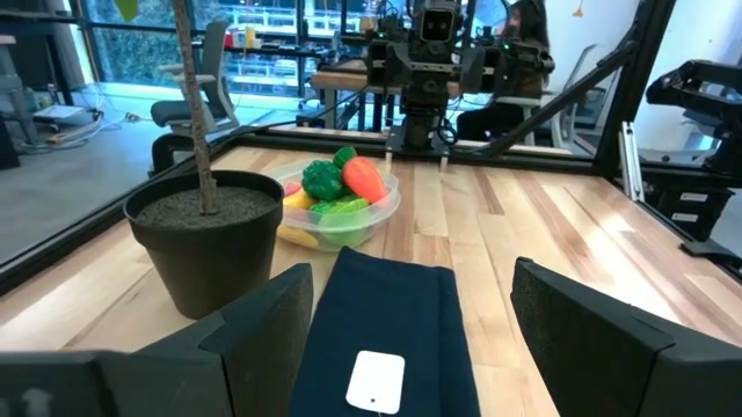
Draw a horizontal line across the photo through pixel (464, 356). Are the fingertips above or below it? above
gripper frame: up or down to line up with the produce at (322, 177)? down
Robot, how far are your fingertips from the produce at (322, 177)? around 34.8 cm
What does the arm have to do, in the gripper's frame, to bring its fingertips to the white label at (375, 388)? 1.0 cm to the left / 14.3 cm down / 10.1 cm forward
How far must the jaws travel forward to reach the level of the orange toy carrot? around 33.8 cm
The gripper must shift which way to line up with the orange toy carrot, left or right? left
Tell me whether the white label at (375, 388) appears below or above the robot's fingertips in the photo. below
